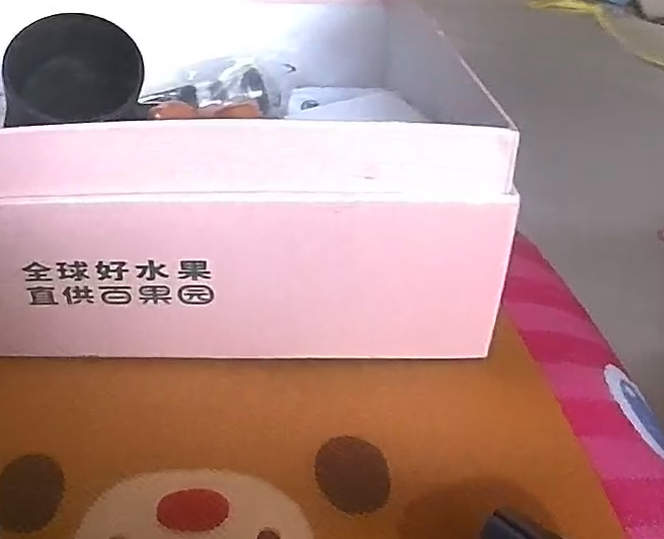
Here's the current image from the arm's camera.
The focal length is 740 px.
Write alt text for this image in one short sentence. An open pink box holding a black cup and other items sits on a colourful mat with a cartoon bear face.
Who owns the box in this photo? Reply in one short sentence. The photo can't show who owns the box.
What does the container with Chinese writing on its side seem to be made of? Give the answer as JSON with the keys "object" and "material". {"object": "container with Chinese writing", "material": "cardboard"}
Given 8 centimeters, is the pale pink box @ (146, 259) nearer the camera than that? (Y/N) N
What's the camera's distance to point (540, 217)? Report lengths in cm. Just the number. 43.8
